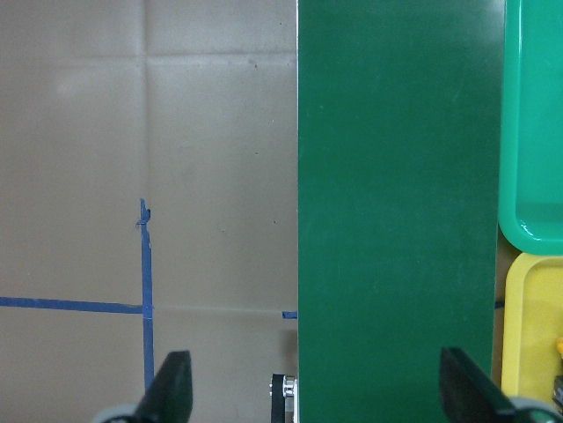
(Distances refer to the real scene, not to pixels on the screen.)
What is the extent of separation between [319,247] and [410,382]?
0.127 metres

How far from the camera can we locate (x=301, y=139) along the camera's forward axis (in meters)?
0.308

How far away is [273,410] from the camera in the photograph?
1.158 feet

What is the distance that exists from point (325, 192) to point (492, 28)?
0.546ft

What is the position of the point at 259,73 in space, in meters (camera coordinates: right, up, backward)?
(-0.025, 0.126, -0.379)

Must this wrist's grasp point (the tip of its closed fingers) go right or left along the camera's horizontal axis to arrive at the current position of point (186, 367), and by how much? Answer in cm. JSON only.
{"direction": "left", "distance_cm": 4.5}

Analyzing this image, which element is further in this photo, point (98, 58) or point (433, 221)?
point (98, 58)

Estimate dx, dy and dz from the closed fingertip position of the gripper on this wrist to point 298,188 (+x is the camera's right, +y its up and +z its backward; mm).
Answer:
(-2, 76, -152)

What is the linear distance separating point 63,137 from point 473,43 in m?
0.379

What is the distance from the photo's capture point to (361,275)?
0.313m

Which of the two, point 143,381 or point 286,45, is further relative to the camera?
point 143,381

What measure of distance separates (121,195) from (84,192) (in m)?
0.040

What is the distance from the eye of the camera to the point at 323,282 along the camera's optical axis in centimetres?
31.6

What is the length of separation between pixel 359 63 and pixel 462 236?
14.9cm

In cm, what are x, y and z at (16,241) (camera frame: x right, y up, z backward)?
(-28.3, -3.4, -42.3)

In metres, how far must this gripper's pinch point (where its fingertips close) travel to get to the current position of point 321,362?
0.175

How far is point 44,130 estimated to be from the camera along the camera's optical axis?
40.9 cm

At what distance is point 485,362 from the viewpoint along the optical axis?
1.016 feet

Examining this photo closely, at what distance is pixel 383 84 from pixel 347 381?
230 mm

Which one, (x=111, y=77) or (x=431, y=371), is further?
(x=111, y=77)

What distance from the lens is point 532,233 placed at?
342mm

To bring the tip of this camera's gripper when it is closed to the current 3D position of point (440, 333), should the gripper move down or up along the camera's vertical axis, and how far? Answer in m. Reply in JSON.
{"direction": "down", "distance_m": 0.036}

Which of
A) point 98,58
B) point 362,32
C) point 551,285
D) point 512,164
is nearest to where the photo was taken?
point 362,32

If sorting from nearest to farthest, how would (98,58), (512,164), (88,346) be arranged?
(512,164) < (98,58) < (88,346)

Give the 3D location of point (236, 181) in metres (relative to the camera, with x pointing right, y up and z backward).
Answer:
(-0.049, 0.027, -0.390)

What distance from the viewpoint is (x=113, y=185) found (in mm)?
406

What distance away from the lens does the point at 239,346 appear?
1.328 ft
